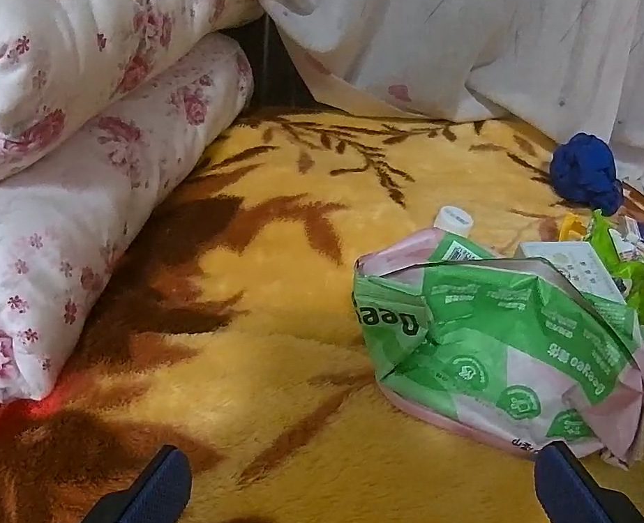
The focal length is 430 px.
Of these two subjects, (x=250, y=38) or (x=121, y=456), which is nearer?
(x=121, y=456)

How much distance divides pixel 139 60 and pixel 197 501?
0.890ft

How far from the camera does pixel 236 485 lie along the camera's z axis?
162 millimetres

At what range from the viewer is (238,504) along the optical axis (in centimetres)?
15.4

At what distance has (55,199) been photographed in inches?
8.57

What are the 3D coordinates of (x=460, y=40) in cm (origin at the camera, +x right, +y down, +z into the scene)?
(16.5, -29.0, 47.8)

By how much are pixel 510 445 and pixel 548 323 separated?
65mm

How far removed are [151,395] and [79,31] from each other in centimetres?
19.2

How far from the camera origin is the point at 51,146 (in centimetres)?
20.3

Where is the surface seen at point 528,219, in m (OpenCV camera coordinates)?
(0.208, -0.049, 0.401)

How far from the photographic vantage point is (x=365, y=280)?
0.192 metres

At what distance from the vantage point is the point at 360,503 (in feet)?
0.507

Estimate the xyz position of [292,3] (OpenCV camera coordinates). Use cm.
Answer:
(-4.0, -29.7, 42.6)

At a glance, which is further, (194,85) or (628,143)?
(628,143)

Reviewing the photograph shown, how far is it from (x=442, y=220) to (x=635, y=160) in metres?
0.460

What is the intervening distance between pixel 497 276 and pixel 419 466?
0.098 meters

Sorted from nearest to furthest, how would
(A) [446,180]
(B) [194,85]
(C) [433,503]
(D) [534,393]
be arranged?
(C) [433,503] < (D) [534,393] < (B) [194,85] < (A) [446,180]

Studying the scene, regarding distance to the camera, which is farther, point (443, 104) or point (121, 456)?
point (443, 104)

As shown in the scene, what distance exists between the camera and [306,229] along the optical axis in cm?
34.5

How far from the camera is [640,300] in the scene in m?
0.212

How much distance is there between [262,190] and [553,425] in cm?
30.1

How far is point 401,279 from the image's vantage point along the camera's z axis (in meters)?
0.195

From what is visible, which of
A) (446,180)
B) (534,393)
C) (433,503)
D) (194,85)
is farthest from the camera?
(446,180)
